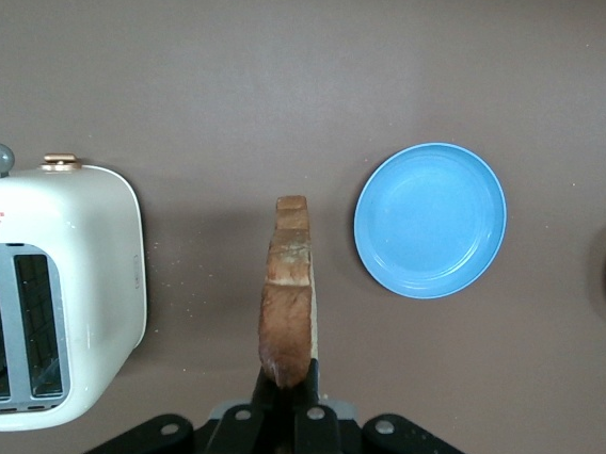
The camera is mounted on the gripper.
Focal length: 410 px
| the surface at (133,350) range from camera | 20.9 in |
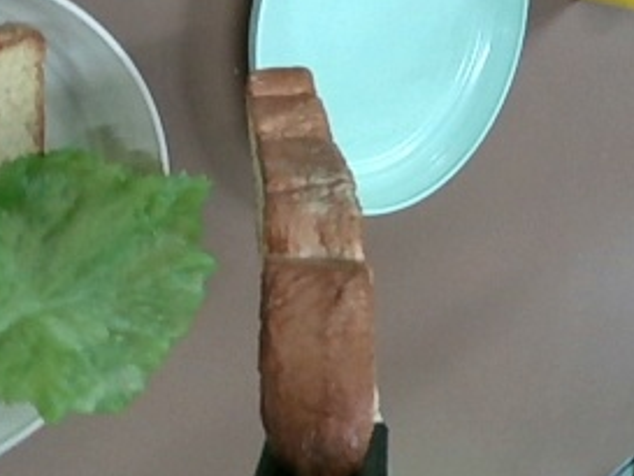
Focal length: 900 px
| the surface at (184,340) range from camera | 18.1 in |
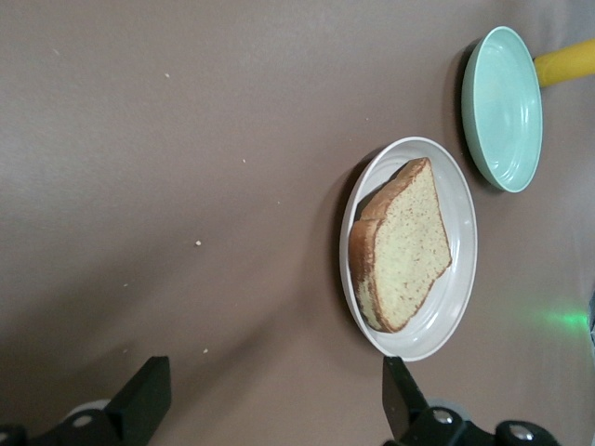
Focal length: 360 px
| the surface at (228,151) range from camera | 9.0 in |
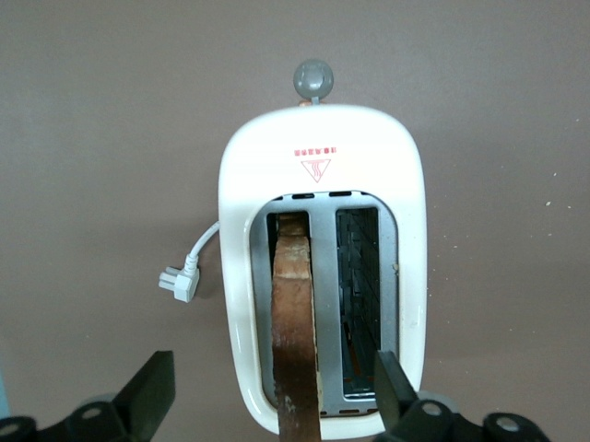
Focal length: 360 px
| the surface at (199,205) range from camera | 14.8 in |
